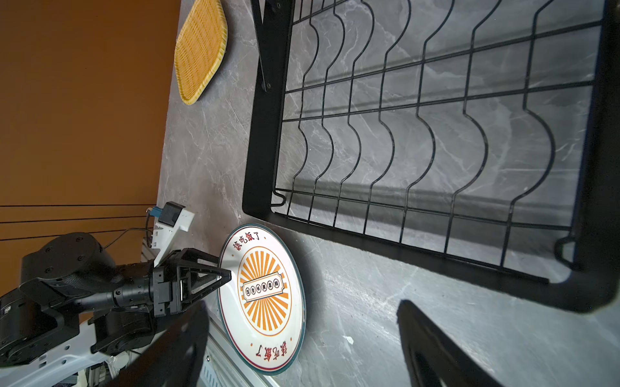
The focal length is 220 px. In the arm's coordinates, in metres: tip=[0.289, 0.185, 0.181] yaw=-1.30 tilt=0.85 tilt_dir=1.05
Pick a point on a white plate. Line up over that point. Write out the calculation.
White plate: pixel (261, 296)
Where the gripper would land: (400, 251)
Error right in the image ≈ -0.208 m
Error up in the image ≈ -0.085 m
Image right, in the arm's axes = (cos(yaw), sin(yaw)) = (cos(-1.30), sin(-1.30)) = (0.267, -0.964)
Image up, in the arm's axes = (-sin(yaw), cos(yaw)) = (0.964, 0.267)
Move = error right * image right + error up * image up = -0.208 * (0.267, -0.964) + (-0.085) * (0.964, 0.267) = (-0.137, 0.178) m
Target = tip + move = (0.289, 0.185) + (-0.137, 0.178) = (0.152, 0.363) m
Distance to move = sqrt((-0.137)^2 + 0.178^2) = 0.225 m
Already lined up (within 0.02 m)? 0.225 >= 0.02, so no
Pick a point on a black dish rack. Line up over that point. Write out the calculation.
Black dish rack: pixel (261, 190)
Where the gripper would land: (400, 251)
Error right in the image ≈ -0.161 m
Error up in the image ≈ 0.066 m
Image right, in the arm's axes = (cos(yaw), sin(yaw)) = (cos(-1.30), sin(-1.30)) = (0.267, -0.964)
Image up, in the arm's axes = (-sin(yaw), cos(yaw)) = (0.964, 0.267)
Move = error right * image right + error up * image up = -0.161 * (0.267, -0.964) + 0.066 * (0.964, 0.267) = (0.021, 0.173) m
Target = tip + move = (0.289, 0.185) + (0.021, 0.173) = (0.310, 0.358) m
Distance to move = sqrt(0.021^2 + 0.173^2) = 0.174 m
Already lined up (within 0.02 m)? 0.174 >= 0.02, so no
